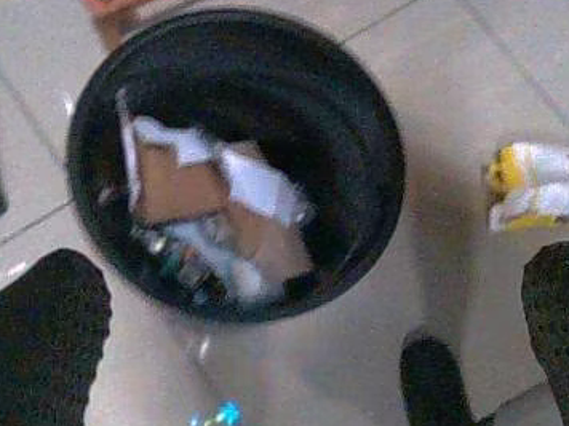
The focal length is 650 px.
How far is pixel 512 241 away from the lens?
2.524 ft

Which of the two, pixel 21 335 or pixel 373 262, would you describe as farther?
pixel 373 262

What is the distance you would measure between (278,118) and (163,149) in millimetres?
141

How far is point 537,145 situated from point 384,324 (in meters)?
0.288

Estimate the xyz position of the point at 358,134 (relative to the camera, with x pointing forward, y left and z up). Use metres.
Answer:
(0.566, -0.064, 0.067)

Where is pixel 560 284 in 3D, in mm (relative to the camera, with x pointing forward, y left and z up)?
(92, -39, -10)

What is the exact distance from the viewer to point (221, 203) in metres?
0.591

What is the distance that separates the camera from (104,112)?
50.2cm

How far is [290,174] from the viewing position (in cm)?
68.9

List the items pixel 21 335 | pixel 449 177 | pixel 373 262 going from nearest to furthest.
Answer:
pixel 21 335 < pixel 373 262 < pixel 449 177

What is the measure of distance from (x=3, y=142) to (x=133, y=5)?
0.204 m

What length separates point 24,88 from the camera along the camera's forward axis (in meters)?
0.711

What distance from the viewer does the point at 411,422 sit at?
672 millimetres

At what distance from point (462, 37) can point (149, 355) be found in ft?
1.809

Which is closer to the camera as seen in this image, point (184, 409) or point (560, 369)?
point (560, 369)

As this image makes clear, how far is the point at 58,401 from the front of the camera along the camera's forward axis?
0.254 feet

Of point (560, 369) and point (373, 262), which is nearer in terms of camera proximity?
point (560, 369)

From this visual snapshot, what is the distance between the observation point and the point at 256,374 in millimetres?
671

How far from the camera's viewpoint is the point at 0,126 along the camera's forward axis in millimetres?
693

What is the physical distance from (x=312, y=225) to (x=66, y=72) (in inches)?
12.94

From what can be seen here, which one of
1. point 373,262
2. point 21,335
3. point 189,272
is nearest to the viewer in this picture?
point 21,335

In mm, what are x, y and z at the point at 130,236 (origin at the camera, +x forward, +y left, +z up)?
(606, 146, -23)

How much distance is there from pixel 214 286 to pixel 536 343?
0.555 m
